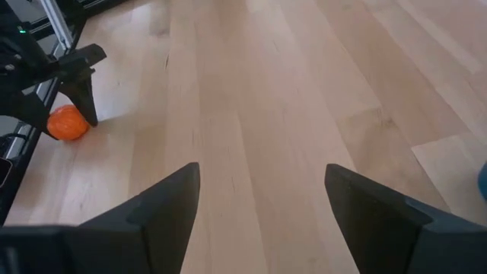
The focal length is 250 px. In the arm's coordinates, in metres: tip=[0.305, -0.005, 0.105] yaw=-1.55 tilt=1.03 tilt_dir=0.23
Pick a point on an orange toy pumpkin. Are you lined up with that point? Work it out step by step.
Orange toy pumpkin: pixel (68, 125)
Where the gripper would land if lowered straight down: (301, 238)
Gap right in the image ≈ -0.296 m
Gap up in the image ≈ 0.161 m
Image right, in the arm's axes = (cos(yaw), sin(yaw)) = (cos(-1.55), sin(-1.55)) = (0.021, -1.000)
Image up, in the arm's axes = (-sin(yaw), cos(yaw)) = (1.000, 0.021)
Move = gap right × image right + gap up × image up = -0.296 × (0.021, -1.000) + 0.161 × (1.000, 0.021) = (0.155, 0.299) m
New position = tip + move = (0.305, -0.005) + (0.155, 0.299) = (0.460, 0.294) m
Distance to move = √(0.155² + 0.299²) = 0.337 m
Lined up (within 0.02 m)? 0.337 ≥ 0.02, so no
